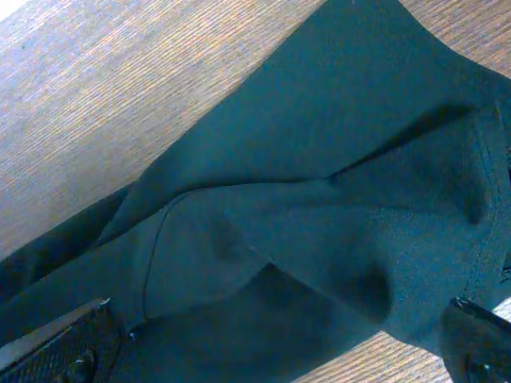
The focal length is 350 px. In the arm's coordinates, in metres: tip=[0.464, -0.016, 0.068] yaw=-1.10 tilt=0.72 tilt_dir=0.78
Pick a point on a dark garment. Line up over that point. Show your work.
Dark garment: pixel (357, 198)
Spot straight below the gripper: (318, 302)
Error right in the image ≈ 0.021 m
Error up in the image ≈ 0.048 m
Image right, in the arm's axes = (cos(yaw), sin(yaw)) = (cos(-1.10), sin(-1.10)) = (0.454, -0.891)
Image up, in the arm's axes = (-sin(yaw), cos(yaw)) = (0.891, 0.454)
Move = error right × image right + error up × image up = 0.021 × (0.454, -0.891) + 0.048 × (0.891, 0.454) = (0.052, 0.003) m
Target = tip + move = (0.464, -0.016) + (0.052, 0.003) = (0.516, -0.013) m
Distance to move = √(0.052² + 0.003²) = 0.052 m
Lined up before moving (within 0.02 m)? 0.052 ≥ 0.02, so no
